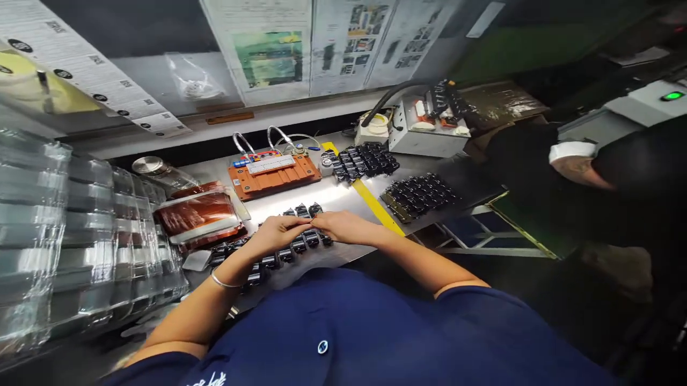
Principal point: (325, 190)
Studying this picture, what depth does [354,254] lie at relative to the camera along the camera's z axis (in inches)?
23.19

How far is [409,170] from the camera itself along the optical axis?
2.593 ft

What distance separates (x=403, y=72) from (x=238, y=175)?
2.558ft

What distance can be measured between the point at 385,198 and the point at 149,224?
2.527ft

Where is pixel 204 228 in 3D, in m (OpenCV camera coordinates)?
(-0.385, 0.162, 0.538)

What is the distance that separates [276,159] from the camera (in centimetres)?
62.6

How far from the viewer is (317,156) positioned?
750mm

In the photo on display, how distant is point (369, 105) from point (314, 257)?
2.743 ft

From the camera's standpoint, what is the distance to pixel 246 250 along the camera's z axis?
271 millimetres

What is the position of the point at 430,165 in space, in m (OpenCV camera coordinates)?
(0.514, -0.160, 0.826)

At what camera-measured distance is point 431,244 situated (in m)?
1.302

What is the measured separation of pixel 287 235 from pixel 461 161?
980mm

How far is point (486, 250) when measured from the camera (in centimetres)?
85.4

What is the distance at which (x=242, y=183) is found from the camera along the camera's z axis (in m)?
0.595

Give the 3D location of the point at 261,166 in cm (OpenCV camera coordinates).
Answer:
(-23.1, -11.5, 60.4)

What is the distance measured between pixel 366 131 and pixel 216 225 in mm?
730

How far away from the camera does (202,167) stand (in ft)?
2.347

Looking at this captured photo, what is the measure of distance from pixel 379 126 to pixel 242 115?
1.777 feet
